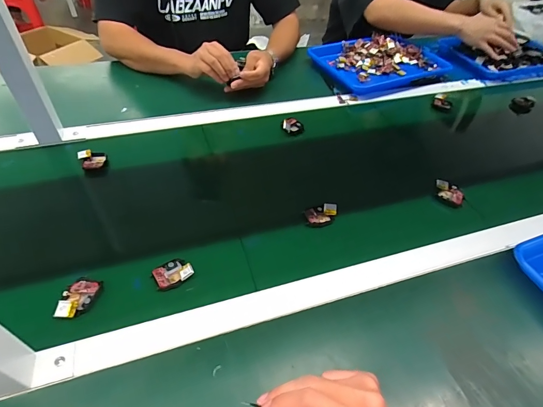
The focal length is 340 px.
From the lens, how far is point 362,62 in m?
0.900

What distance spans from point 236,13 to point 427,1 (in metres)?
0.728

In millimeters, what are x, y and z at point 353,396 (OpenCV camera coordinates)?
(67, 156, 272)

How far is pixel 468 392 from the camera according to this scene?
377 millimetres

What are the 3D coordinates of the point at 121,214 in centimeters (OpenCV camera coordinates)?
(-49.8, 3.7, 111.3)

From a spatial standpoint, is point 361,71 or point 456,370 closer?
point 456,370

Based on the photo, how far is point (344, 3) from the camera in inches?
41.70

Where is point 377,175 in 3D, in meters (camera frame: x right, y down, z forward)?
(0.482, -0.126, 1.530)

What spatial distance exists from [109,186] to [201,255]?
2.462 feet

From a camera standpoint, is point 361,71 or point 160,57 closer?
point 160,57

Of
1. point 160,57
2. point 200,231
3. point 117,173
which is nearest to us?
point 160,57

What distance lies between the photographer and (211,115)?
0.776m

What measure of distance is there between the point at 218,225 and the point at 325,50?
0.686 m

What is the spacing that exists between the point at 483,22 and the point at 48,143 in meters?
1.048

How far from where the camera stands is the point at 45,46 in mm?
2118

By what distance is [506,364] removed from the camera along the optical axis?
1.321 ft

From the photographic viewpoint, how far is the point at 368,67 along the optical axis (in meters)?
0.888

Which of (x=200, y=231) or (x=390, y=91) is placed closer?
(x=390, y=91)

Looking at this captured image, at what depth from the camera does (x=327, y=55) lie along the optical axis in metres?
0.926

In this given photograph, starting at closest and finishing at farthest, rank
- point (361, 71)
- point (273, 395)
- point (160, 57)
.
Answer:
point (273, 395) → point (160, 57) → point (361, 71)

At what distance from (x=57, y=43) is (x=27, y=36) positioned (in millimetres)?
154

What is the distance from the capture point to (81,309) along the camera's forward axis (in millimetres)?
412

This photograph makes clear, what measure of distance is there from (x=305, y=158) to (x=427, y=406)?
3.166ft
